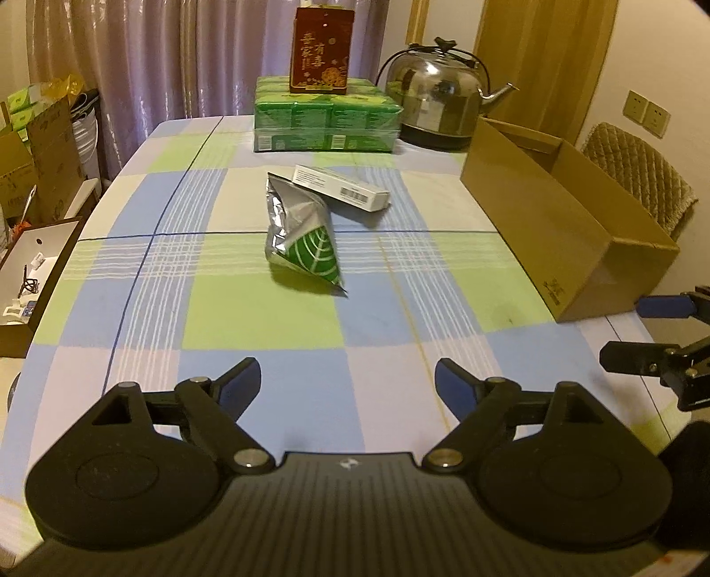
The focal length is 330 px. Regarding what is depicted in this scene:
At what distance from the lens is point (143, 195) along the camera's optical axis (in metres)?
0.425

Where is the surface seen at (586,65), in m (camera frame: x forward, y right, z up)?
(0.666, 0.747, 0.684)

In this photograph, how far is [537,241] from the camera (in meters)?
0.376

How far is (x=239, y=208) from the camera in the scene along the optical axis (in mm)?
424

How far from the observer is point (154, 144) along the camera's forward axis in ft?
1.803

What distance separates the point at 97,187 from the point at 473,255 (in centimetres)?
145.8

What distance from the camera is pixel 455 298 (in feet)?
1.160

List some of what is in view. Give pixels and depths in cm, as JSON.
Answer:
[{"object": "green leaf", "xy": [305, 241], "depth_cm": 32.8}, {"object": "long white carton", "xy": [341, 188], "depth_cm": 40.9}, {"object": "brown cardboard box", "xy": [572, 239], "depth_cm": 31.0}]

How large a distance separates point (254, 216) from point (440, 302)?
255 millimetres

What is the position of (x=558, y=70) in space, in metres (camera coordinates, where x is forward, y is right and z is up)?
(0.685, 0.622, 0.631)

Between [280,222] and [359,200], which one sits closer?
[280,222]

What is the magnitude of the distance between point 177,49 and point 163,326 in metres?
1.415

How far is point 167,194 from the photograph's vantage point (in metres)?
0.432

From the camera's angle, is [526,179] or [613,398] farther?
[526,179]

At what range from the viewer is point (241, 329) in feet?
0.956

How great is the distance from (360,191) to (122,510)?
1.307 ft

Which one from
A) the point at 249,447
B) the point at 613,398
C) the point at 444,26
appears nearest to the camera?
the point at 249,447

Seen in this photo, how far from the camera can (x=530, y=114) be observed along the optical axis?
2.599 ft
